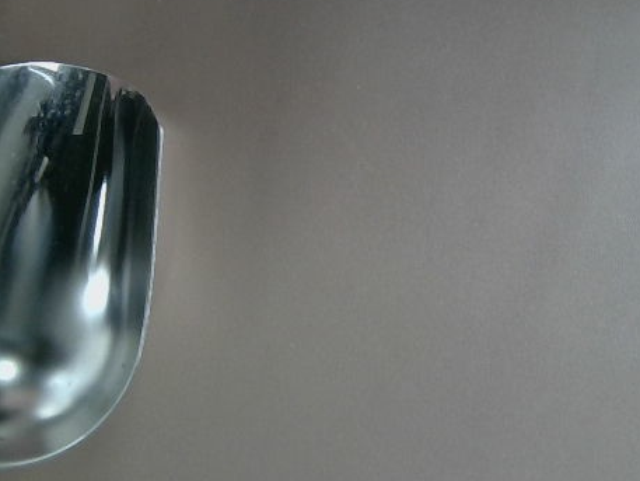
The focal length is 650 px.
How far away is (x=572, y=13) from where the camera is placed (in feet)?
0.894

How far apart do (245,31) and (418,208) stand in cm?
10.4

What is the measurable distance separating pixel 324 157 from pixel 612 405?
0.596 ft

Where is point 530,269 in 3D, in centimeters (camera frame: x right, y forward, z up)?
(9.4, 29.3, -1.3)

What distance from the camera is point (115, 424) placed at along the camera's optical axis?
28.6cm

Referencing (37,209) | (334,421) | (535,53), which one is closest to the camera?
(37,209)

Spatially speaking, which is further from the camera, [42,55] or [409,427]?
[409,427]

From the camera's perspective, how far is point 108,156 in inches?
9.94

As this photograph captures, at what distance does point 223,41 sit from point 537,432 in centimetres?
22.7

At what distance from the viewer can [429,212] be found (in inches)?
11.13

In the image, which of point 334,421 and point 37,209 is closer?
point 37,209

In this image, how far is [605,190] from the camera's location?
290 millimetres

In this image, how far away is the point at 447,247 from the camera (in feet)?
0.941

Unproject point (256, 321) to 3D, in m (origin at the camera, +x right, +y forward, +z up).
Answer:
(-0.028, 0.284, -0.035)

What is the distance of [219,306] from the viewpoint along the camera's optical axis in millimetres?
281

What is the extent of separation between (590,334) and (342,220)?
0.128 metres

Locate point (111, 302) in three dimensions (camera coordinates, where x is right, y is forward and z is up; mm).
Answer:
(-82, 255, -24)

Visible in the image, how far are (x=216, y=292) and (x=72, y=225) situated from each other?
6.5 centimetres

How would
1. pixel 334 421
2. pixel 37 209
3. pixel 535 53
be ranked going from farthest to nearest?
pixel 334 421, pixel 535 53, pixel 37 209

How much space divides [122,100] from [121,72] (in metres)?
0.013

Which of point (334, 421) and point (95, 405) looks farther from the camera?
point (334, 421)

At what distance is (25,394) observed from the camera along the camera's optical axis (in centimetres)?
25.1

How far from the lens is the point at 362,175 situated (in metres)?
0.276
